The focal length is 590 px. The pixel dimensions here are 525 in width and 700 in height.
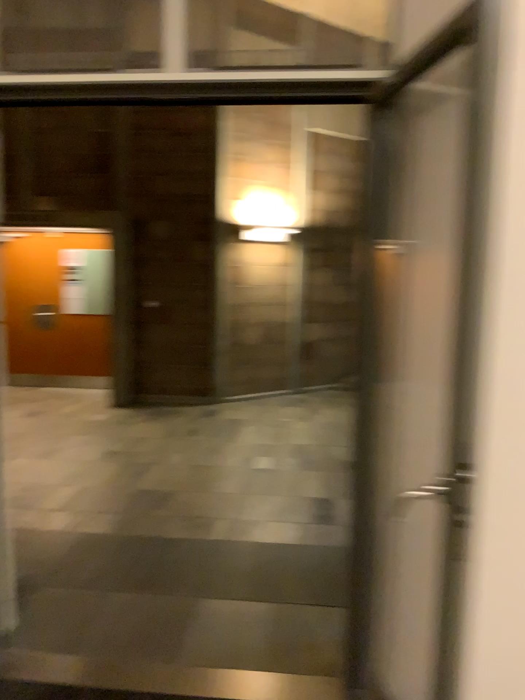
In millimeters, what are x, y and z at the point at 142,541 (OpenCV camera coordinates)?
(-693, 1104, 3338)

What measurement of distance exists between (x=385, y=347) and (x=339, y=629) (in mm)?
1344

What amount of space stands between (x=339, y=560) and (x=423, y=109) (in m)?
2.28

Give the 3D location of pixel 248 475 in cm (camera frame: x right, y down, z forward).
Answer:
(-11, 98, 449)

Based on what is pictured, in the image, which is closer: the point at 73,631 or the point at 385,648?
the point at 385,648

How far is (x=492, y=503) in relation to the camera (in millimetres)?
1542

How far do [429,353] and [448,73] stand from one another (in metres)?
0.83

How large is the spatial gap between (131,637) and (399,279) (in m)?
1.82

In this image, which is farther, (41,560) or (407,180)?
(41,560)

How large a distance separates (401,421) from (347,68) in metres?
1.19

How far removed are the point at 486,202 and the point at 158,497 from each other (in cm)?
329

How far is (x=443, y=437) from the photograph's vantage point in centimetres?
168

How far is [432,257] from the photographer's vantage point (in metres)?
1.83

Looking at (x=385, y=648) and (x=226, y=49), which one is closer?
(x=226, y=49)

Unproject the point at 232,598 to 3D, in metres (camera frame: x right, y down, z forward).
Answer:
(-0.15, 1.18, 2.75)

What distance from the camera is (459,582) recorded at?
1.46 meters

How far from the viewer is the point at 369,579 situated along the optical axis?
86.1 inches

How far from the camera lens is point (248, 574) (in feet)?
9.77

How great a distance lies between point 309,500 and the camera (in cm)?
399

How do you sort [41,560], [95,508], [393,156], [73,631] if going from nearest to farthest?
[393,156], [73,631], [41,560], [95,508]

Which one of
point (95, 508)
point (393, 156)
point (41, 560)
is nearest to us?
point (393, 156)

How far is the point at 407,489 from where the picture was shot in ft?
6.33

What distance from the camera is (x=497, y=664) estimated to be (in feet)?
5.12
